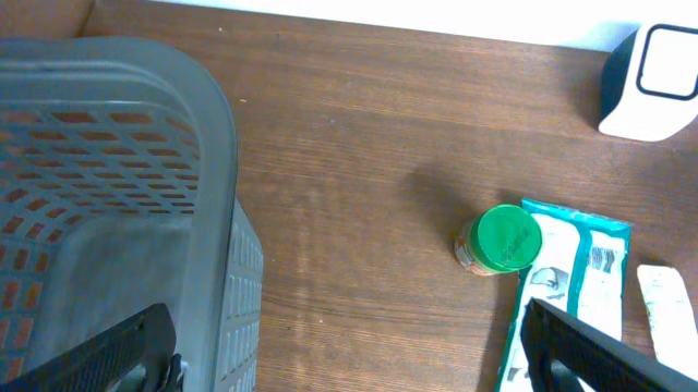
| the jar physical width | 6.3 centimetres |
| the jar tip-to-tip length | 9.3 centimetres |
| 3D dist the grey basket located at 127,234 to the jar located at 500,237 | 41.8 centimetres |
